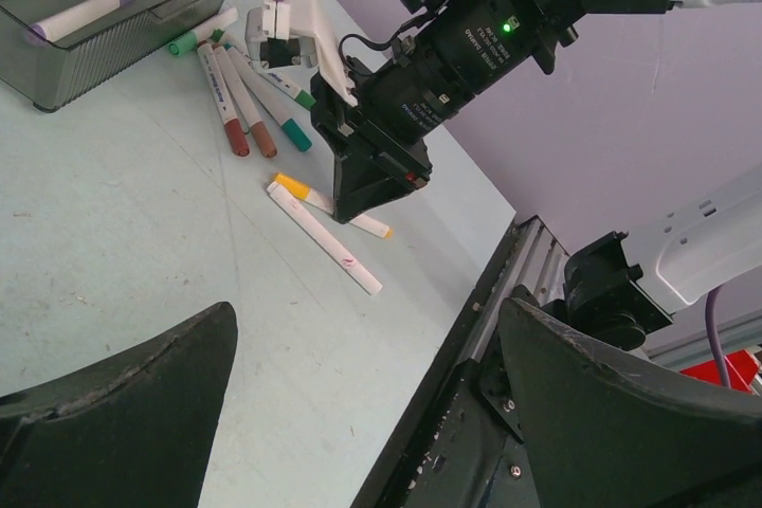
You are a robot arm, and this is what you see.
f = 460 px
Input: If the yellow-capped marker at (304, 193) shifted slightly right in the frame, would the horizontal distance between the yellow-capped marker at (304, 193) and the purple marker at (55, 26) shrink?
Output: No
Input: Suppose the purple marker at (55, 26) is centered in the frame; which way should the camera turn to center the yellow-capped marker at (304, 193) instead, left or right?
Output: Right
